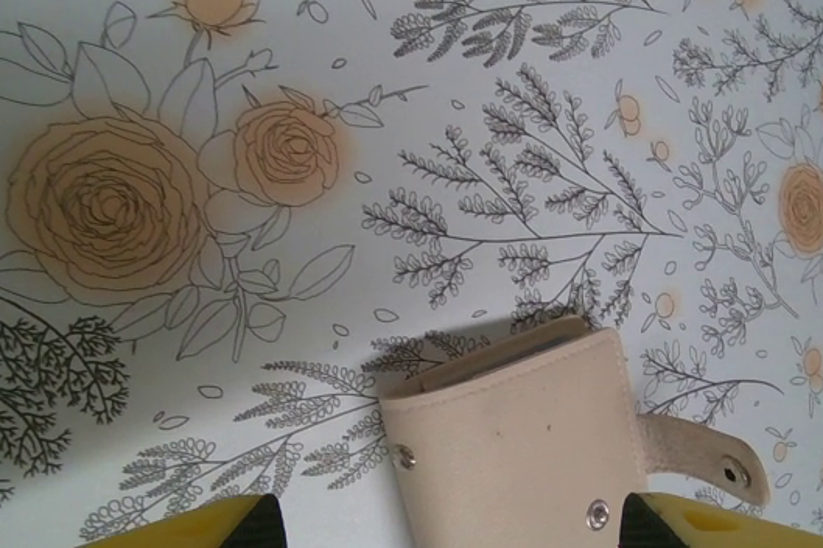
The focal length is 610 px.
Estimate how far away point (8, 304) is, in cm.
12.3
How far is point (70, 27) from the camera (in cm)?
12.8
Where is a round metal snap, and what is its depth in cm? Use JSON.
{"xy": [599, 509], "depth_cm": 17.8}
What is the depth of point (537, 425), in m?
0.165
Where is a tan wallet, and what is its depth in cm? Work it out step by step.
Position in the image: (520, 439)
Endpoints: (415, 542), (752, 451)
Size in pixels = √((752 − 415)² + (542 − 451)²) = 349 px
Actual size ≈ 9.8 cm
Depth = focal length × actual size ÷ size in pixels = 610 × 9.8 ÷ 349 = 17.1 cm
